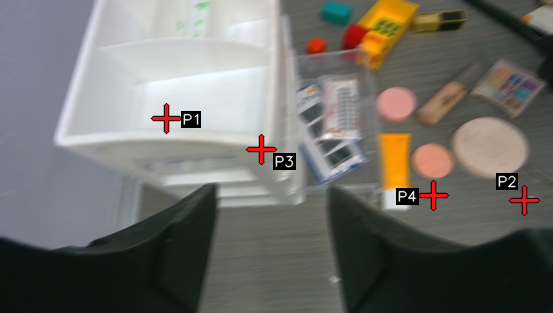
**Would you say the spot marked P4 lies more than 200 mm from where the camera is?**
yes

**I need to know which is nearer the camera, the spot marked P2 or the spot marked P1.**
the spot marked P1

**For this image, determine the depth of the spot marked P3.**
approximately 220 mm

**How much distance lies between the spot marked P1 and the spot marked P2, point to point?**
approximately 459 mm

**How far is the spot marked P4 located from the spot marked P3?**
approximately 297 mm

